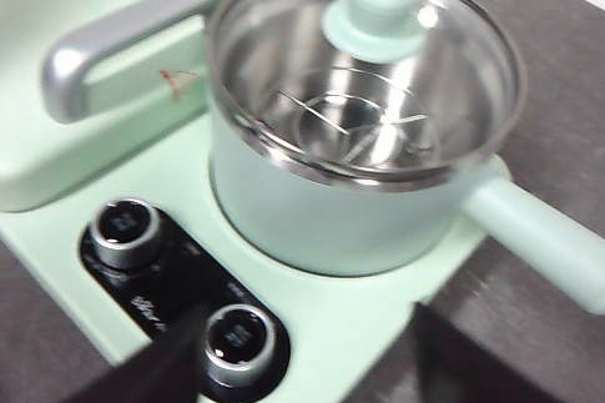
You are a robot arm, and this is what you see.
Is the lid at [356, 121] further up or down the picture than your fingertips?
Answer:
up
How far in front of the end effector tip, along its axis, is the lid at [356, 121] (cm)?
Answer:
around 23 cm
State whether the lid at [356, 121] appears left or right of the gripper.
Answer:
right
